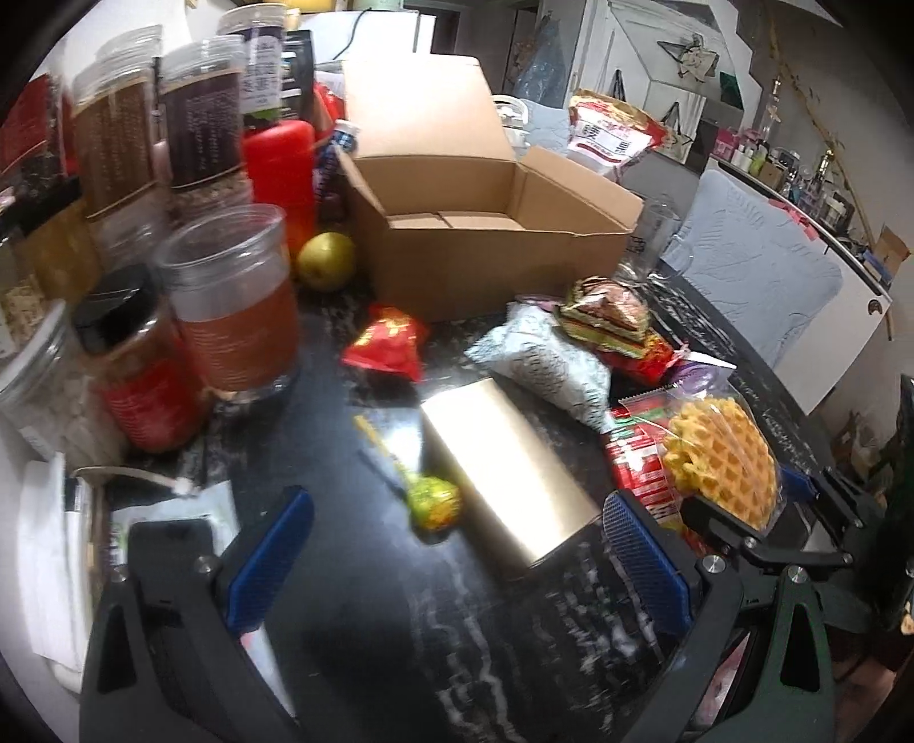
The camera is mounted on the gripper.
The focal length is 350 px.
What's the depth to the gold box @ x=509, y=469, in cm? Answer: 16.4 centimeters
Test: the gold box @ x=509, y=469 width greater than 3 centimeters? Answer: yes
